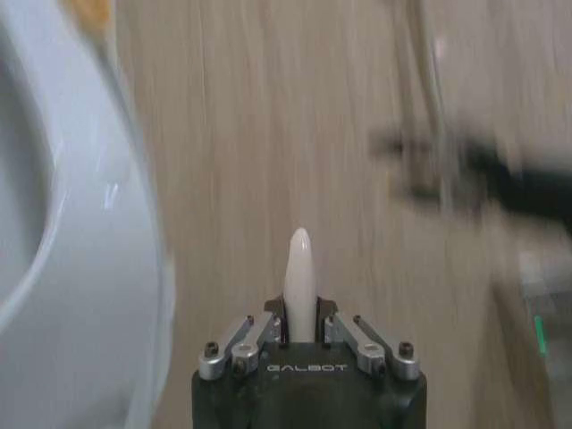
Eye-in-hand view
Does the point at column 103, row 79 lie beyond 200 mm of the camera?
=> Yes.
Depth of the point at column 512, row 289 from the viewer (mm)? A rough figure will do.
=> About 408 mm.
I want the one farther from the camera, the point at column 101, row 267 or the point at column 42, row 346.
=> The point at column 101, row 267.
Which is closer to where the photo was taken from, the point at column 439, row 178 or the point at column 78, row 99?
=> The point at column 78, row 99.
